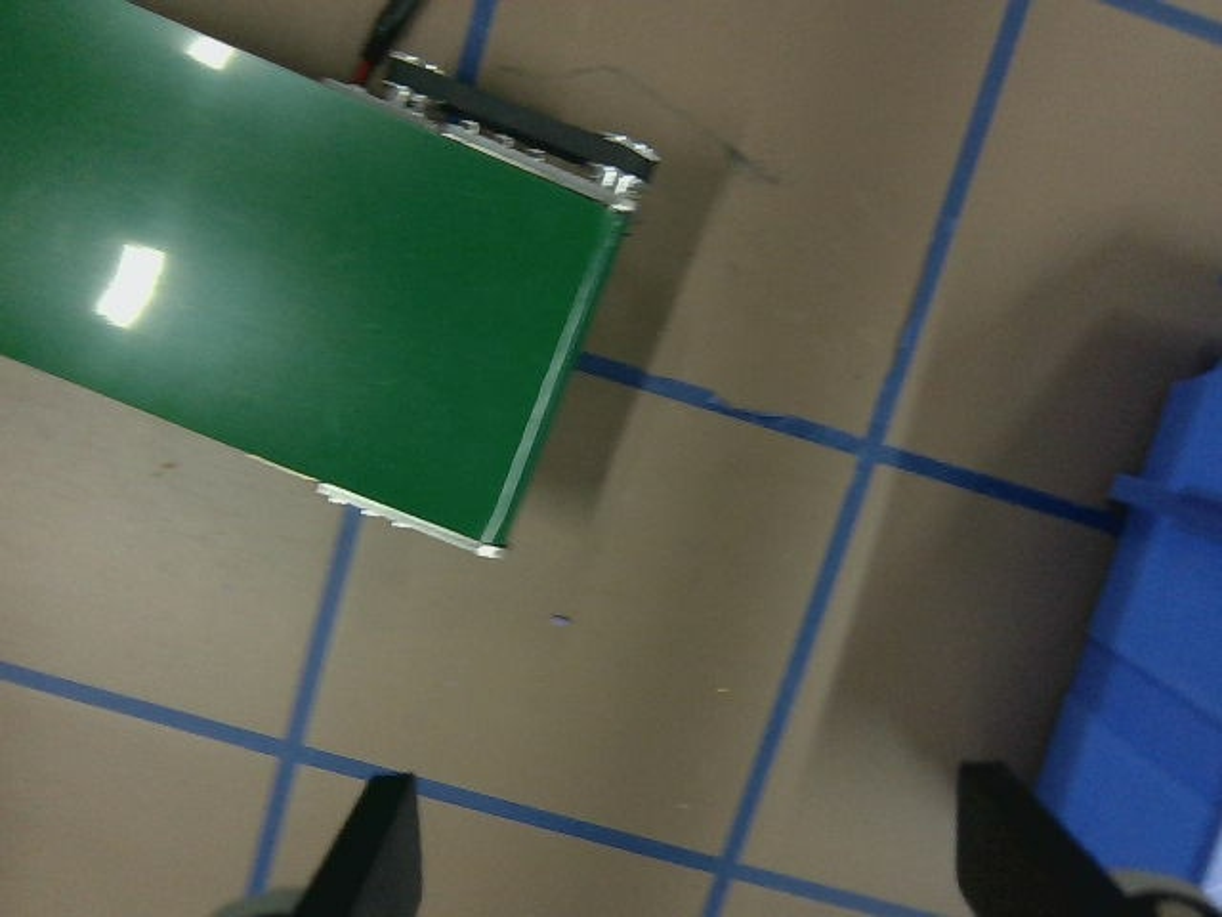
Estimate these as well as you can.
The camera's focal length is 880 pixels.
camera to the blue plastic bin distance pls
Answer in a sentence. The blue plastic bin sits about 39.1 cm away.
